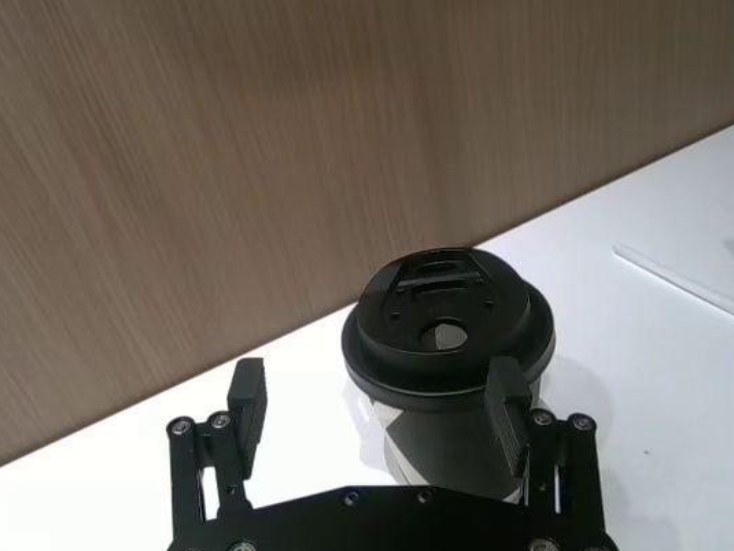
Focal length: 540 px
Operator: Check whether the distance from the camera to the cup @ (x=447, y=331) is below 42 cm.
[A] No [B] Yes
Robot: B
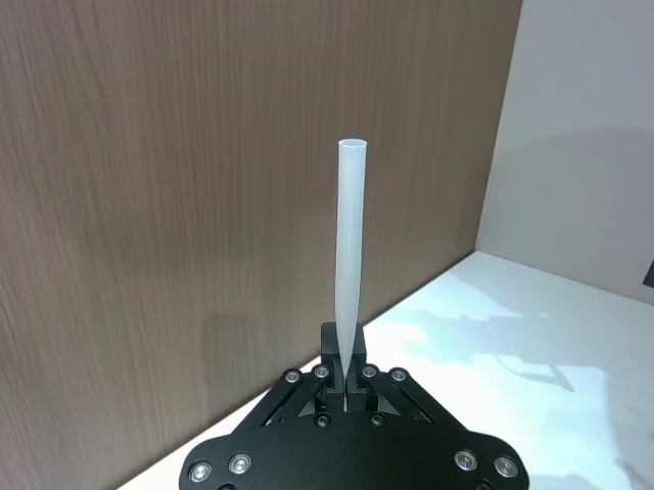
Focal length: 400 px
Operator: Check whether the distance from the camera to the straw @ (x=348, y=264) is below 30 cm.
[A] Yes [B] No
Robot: A
